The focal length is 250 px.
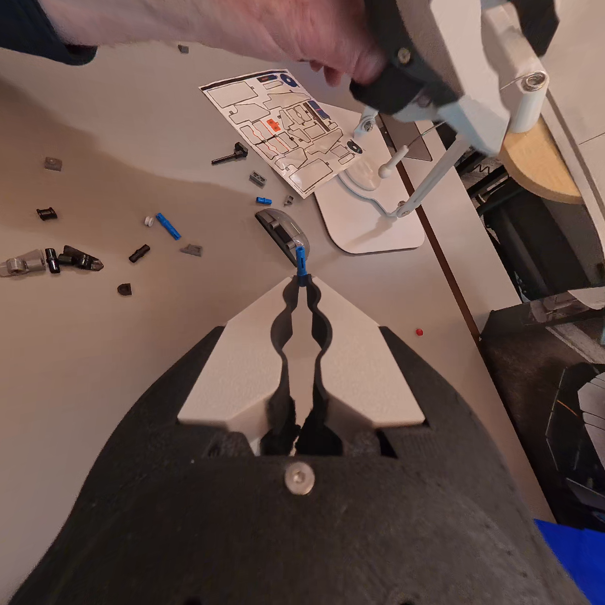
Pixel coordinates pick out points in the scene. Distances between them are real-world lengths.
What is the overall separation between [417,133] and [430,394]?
0.541m

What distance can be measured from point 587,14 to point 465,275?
28.4cm

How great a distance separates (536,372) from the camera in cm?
29.7

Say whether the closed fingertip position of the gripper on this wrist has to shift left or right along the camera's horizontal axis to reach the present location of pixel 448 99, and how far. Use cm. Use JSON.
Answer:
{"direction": "right", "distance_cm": 7.0}

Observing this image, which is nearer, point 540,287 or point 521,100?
point 521,100

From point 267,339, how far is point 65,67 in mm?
304

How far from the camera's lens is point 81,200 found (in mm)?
186

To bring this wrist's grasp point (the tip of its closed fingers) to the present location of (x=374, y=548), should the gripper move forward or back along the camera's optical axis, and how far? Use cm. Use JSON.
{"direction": "back", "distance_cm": 11.1}

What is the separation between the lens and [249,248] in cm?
23.5

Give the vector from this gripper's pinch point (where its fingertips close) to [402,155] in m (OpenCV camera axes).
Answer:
(0.072, -0.092, 0.032)

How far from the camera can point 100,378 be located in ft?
0.521

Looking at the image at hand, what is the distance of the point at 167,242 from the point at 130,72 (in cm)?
17.8

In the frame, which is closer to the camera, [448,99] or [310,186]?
[448,99]

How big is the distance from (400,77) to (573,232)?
116.5 cm

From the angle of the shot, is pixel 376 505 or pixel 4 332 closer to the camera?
pixel 376 505

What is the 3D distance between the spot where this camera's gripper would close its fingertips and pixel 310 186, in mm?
173

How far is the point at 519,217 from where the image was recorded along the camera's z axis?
97.8cm

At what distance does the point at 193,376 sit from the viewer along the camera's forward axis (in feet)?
0.244

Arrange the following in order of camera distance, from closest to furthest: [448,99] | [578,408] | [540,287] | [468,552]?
1. [468,552]
2. [448,99]
3. [578,408]
4. [540,287]

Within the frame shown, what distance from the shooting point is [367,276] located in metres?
0.291

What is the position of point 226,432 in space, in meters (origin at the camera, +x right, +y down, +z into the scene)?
(-0.019, 0.032, 0.062)

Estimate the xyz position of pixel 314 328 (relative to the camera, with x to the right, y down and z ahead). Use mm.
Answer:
(5, 12, 111)

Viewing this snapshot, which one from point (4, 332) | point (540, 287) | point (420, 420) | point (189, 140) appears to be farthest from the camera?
point (540, 287)

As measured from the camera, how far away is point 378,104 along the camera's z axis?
0.142m

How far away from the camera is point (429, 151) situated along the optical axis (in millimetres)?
459

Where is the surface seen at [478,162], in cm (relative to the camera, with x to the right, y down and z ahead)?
(116.1, -92.6, 167.4)

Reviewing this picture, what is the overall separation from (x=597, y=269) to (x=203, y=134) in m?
1.238
